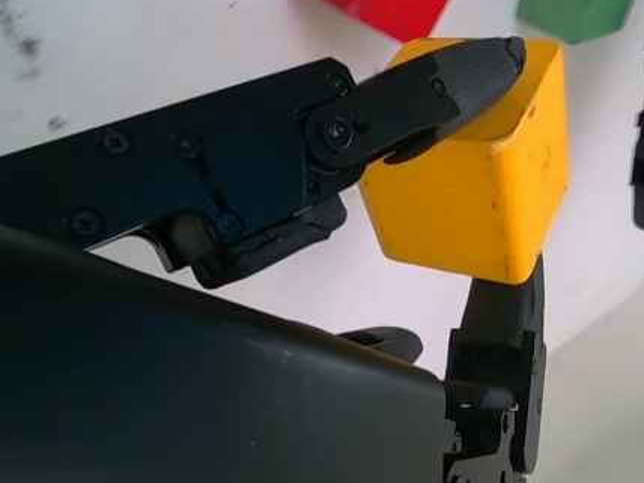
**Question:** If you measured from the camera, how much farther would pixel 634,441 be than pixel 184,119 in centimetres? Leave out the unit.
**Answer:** 88.0

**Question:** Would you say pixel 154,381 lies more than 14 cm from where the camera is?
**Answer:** no

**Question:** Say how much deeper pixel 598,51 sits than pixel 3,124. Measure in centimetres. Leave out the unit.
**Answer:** 20.0

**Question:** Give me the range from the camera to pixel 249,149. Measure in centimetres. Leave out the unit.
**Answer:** 8.7

